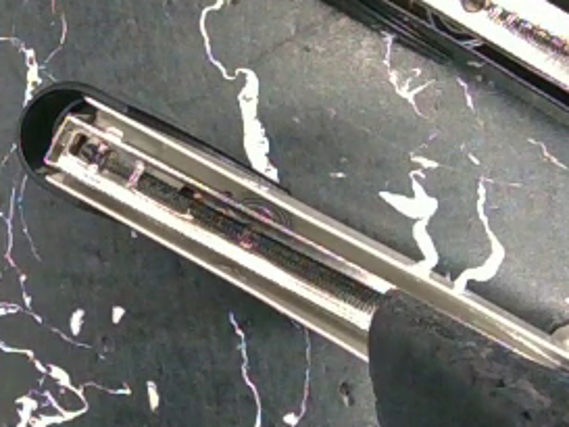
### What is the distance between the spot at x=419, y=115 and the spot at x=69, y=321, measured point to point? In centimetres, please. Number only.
10.7

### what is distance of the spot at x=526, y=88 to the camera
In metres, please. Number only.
0.208

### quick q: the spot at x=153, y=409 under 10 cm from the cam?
Nope

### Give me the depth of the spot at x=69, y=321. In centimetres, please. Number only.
24.3

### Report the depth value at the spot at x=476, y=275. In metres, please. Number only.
0.235

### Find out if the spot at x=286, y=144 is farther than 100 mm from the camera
Yep

